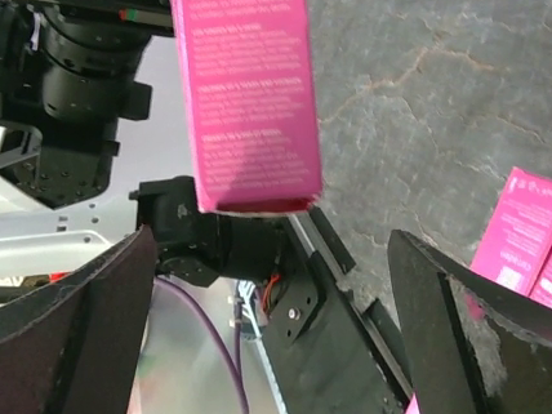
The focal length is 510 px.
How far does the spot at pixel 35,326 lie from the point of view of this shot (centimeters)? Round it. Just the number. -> 8
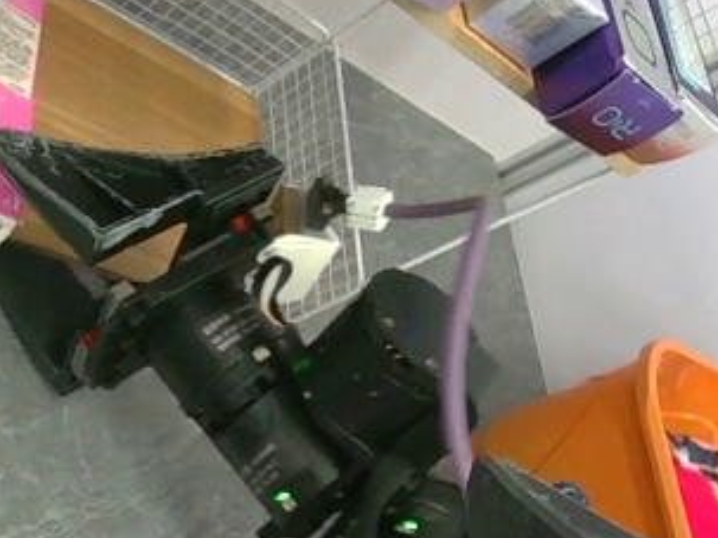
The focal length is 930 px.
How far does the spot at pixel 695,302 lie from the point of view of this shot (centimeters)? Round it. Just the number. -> 91
